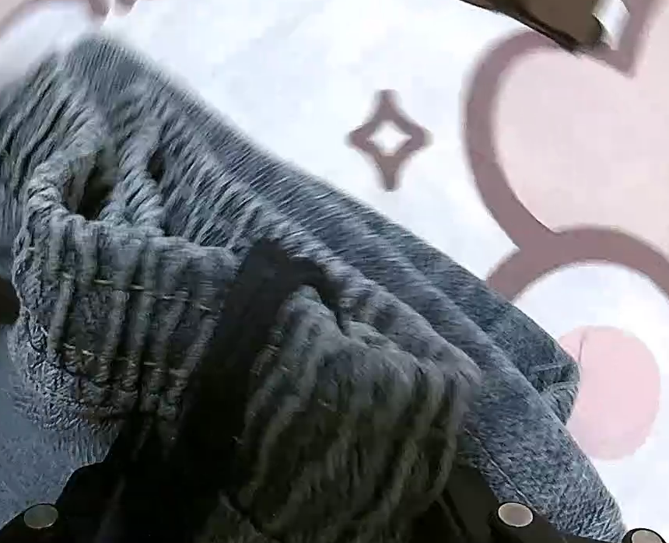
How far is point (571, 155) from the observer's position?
0.551 feet

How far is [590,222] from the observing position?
6.37 inches

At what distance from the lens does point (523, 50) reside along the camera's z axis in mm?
178

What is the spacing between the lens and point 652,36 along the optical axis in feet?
0.609
